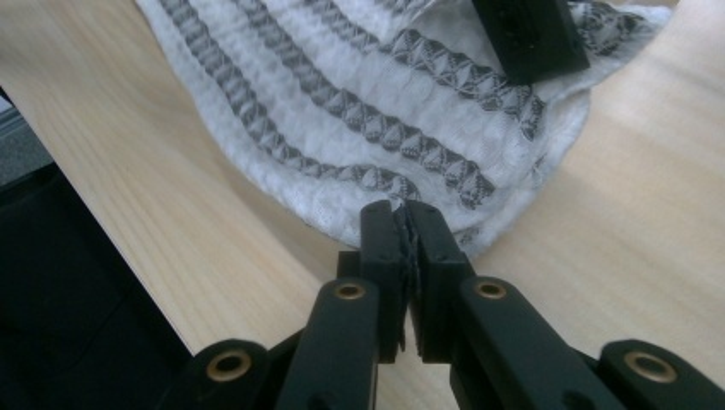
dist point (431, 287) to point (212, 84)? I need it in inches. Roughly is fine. Roughly 6in.
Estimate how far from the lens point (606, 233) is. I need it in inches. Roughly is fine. About 6in.
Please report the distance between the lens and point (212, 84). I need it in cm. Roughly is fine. Estimated at 18cm.
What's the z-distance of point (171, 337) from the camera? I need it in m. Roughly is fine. Estimated at 0.14m.
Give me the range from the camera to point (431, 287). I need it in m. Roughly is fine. 0.08m from the camera.
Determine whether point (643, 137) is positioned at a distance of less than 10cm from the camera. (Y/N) N
